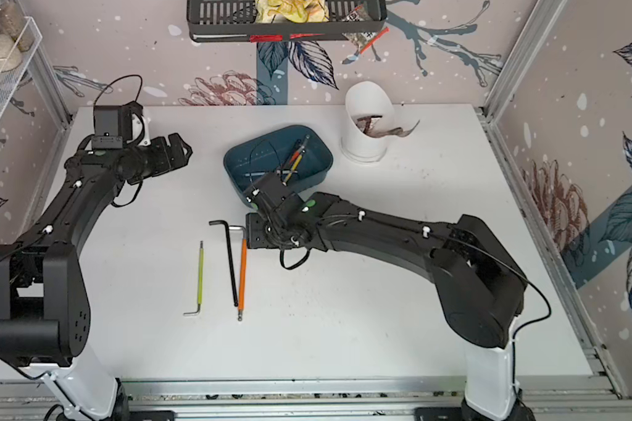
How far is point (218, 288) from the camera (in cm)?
91.4
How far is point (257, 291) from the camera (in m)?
0.912
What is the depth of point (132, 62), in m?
1.169
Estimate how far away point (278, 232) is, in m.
0.747
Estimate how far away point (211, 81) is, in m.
1.217
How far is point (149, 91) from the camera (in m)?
1.239
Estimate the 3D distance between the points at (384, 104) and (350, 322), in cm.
50.1
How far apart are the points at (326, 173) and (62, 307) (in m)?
0.715
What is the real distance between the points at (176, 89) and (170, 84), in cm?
2.2
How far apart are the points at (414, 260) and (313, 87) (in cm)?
76.6
